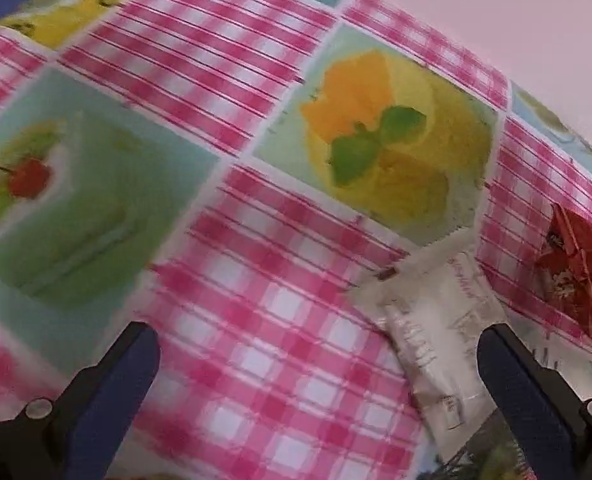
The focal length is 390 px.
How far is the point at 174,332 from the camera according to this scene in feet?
0.45

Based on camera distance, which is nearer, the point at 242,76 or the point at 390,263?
the point at 390,263

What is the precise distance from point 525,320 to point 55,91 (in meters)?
0.27

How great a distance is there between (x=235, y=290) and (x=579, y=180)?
0.24 m

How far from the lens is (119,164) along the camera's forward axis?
15.8 centimetres

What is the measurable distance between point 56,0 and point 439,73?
0.850 feet

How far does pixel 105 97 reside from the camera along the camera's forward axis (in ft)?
0.55

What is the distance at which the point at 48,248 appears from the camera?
0.14 metres

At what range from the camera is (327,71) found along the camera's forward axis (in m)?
0.20

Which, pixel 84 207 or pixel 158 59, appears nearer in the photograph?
pixel 84 207

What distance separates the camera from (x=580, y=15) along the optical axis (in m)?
0.18

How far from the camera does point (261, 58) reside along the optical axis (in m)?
0.20

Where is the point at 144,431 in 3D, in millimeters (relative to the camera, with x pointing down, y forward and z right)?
(69, 121, -54)

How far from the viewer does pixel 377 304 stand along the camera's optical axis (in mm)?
149

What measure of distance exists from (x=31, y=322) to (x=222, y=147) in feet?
0.37

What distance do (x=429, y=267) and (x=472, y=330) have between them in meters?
0.03

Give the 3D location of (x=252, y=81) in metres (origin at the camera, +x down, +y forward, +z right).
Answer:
(-0.082, 0.192, -0.024)

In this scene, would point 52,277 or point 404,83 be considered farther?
point 404,83

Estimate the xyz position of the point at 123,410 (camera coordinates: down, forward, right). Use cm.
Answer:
(4.3, 8.5, -4.3)

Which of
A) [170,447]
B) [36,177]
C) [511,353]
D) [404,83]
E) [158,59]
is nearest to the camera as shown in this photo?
[511,353]

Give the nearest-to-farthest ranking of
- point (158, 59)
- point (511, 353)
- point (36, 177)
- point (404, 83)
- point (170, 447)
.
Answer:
point (511, 353), point (170, 447), point (36, 177), point (158, 59), point (404, 83)

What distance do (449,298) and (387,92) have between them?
0.401ft

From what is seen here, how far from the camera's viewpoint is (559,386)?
2.83 inches
